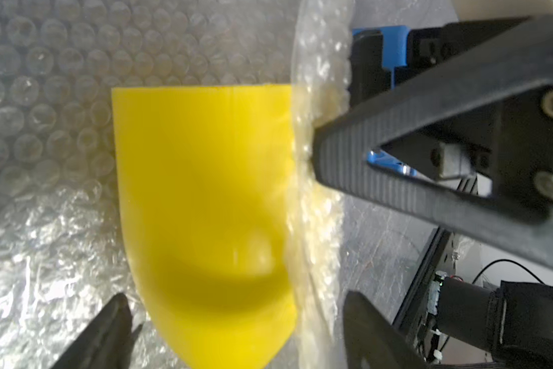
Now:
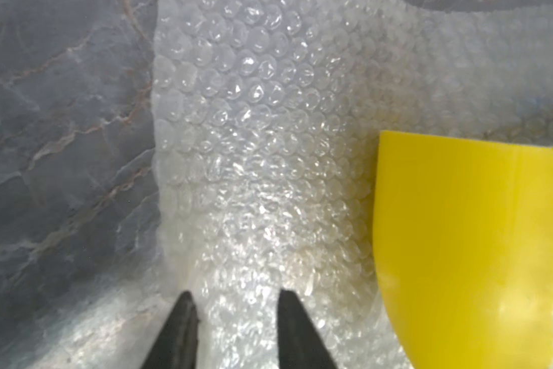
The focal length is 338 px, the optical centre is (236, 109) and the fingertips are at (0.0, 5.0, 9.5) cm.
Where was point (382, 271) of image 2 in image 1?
[131, 253]
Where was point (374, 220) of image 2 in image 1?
[120, 198]
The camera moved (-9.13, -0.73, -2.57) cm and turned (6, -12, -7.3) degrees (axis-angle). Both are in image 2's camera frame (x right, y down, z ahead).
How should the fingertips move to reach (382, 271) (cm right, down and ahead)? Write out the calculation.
In image 1: (131, 253)
Lens distortion: small
With the camera's turn undone = (131, 253) rotated by (-6, 12, 7.3) degrees = (182, 278)
Disparity in x = 182 - 382 = -200 px
Pixels from centre = 182 - 236 = -54 px
Depth = (focal length × move right - pixels from centre × move ahead) / disparity = (338 × (-9.13) - (-54) × (-2.57)) / (-200) = (-3085.94 - 138.78) / (-200) = -3224.72 / (-200) = 16.1 cm
Right of the camera ≈ 7.0 cm
Down from the camera ≈ 7.2 cm
Offset = (right, down, depth) - fingertips = (7.0, 7.2, 16.1) - (0.0, 5.0, 9.5) = (7.0, 2.2, 6.6) cm
Is that point where the fingertips would close? no
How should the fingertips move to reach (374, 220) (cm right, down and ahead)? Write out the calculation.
In image 1: (120, 198)
Lens distortion: small
With the camera's turn undone = (120, 198) rotated by (-6, 12, 7.3) degrees = (180, 220)
Disparity in x = 180 - 374 = -194 px
Pixels from centre = 180 - 236 = -56 px
Depth = (focal length × move right - pixels from centre × move ahead) / disparity = (338 × (-9.13) - (-56) × (-2.57)) / (-194) = (-3085.94 - 143.92) / (-194) = -3229.86 / (-194) = 16.6 cm
Right of the camera ≈ 6.8 cm
Down from the camera ≈ 5.1 cm
Offset = (right, down, depth) - fingertips = (6.8, 5.1, 16.6) - (0.0, 5.0, 9.5) = (6.8, 0.1, 7.1) cm
Is that point where the fingertips would close? no
